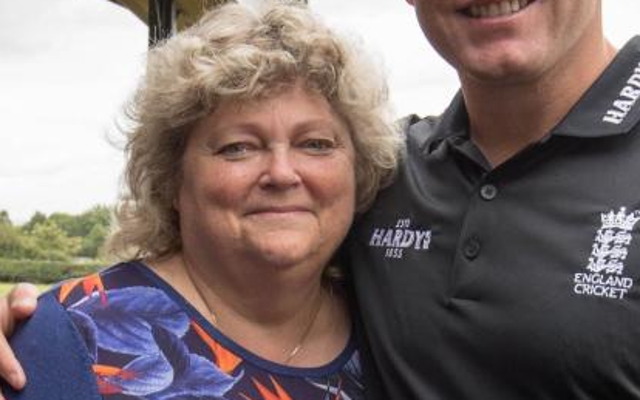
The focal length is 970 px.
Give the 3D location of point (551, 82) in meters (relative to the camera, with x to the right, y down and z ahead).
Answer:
(0.43, -0.22, 1.79)

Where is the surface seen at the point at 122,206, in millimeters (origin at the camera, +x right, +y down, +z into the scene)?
(-412, 13, 2136)

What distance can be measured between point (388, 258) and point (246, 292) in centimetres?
29

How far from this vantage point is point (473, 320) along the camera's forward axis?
1.68 meters

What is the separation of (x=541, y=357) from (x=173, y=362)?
66 centimetres

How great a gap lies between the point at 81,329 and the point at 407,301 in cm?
59

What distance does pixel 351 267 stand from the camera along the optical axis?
209 cm

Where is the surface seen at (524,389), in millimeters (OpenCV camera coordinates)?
(343, 319, 1604)

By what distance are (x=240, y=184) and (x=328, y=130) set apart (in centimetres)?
22

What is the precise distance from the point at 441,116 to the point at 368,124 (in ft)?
0.81

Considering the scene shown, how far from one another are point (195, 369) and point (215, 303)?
0.17 m

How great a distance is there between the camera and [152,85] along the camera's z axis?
2.00 metres

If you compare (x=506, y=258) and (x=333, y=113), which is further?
(x=333, y=113)

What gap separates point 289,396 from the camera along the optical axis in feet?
6.12

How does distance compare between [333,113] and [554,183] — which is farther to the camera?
[333,113]

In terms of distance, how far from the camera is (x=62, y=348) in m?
1.72

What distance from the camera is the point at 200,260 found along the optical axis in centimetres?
197

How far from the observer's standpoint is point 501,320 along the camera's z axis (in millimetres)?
1636

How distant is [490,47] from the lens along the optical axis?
177 cm

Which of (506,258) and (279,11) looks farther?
(279,11)

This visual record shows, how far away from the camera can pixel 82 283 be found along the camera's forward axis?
6.26ft
